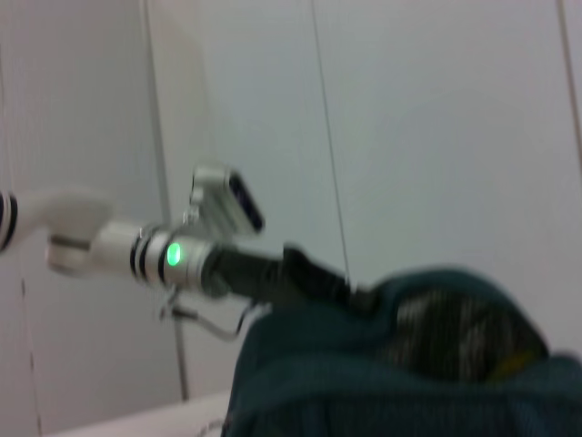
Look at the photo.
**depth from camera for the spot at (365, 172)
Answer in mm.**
762

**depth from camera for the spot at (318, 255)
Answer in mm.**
876

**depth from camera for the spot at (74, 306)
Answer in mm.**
1386

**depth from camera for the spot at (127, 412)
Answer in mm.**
1432

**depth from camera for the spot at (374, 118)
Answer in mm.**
736

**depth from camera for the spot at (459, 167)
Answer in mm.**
624

